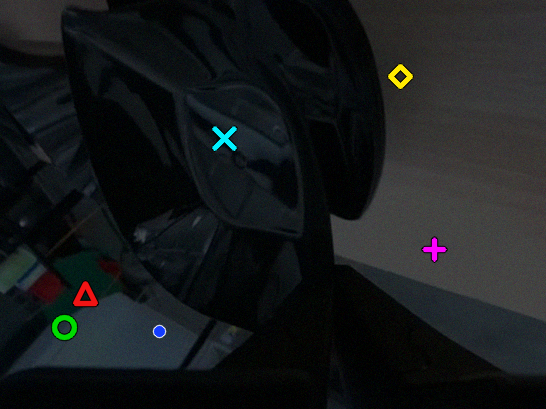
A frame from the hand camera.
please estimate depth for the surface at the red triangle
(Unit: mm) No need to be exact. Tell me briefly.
4612 mm.
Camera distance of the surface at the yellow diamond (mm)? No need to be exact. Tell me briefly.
Roughly 131 mm.
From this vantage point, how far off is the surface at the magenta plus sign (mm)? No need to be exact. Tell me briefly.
That's 186 mm.
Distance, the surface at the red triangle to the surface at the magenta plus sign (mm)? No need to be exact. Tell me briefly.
The distance is about 4963 mm.
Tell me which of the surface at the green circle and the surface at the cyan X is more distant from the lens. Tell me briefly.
The more distant is the surface at the green circle.
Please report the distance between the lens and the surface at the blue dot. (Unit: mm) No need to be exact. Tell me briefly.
About 4656 mm.
